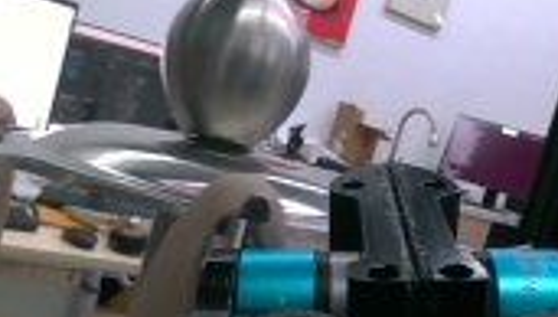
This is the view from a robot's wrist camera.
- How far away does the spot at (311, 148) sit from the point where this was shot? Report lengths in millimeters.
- I'd say 3266 mm.
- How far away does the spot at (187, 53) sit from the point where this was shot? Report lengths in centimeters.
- About 15.6 cm.
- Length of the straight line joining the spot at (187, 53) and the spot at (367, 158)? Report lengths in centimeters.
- roughly 329.2 cm
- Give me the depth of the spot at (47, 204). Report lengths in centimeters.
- 179.7 cm or so.
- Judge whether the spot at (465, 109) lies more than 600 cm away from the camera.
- no
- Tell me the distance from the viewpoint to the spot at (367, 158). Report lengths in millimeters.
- Looks like 3417 mm.
